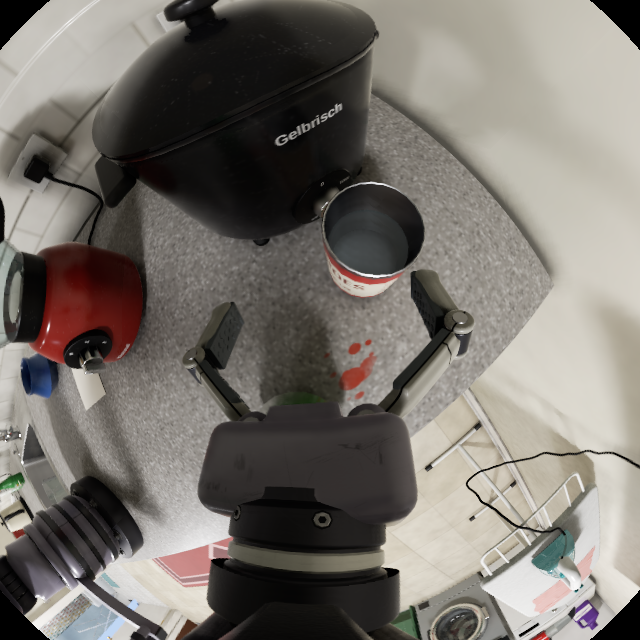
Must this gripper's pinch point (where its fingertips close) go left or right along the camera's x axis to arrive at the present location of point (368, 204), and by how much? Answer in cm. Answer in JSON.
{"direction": "right", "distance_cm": 4.1}

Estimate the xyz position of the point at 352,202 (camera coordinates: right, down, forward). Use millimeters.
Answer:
(27, -97, 191)

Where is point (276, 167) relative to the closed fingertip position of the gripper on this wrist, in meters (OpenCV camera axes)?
(-0.030, -0.092, 0.020)

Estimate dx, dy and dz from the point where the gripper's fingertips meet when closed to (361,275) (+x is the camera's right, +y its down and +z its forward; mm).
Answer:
(27, -18, 36)

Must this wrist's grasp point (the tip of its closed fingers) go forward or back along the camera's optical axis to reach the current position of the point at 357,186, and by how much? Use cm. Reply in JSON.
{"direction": "forward", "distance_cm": 3.9}

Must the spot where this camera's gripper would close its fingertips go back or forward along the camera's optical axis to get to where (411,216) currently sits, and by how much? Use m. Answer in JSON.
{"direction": "forward", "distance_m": 0.046}

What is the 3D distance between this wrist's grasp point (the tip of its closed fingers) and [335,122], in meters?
0.124

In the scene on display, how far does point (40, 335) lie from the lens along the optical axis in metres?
0.151

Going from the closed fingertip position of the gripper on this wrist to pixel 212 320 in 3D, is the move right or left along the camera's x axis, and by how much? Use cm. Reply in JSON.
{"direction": "left", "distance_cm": 5.5}

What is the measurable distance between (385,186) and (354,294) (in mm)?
117

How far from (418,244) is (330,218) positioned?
0.233ft

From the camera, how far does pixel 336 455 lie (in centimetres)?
5.0

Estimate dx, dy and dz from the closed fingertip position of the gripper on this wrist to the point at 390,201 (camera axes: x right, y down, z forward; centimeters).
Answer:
(5.6, -8.3, 5.4)

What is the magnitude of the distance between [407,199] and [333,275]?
0.099 m

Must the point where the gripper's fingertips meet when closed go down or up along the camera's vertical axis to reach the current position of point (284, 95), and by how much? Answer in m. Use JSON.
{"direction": "up", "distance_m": 0.103}

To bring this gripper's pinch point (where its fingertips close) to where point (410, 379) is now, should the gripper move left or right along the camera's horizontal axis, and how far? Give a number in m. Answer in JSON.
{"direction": "right", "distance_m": 0.027}

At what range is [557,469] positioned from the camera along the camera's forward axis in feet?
1.652

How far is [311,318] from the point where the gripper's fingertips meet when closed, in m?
0.147

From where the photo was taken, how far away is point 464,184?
264 mm

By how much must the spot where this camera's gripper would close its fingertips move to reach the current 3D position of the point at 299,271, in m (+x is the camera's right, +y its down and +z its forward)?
(-0.023, -0.042, 0.150)
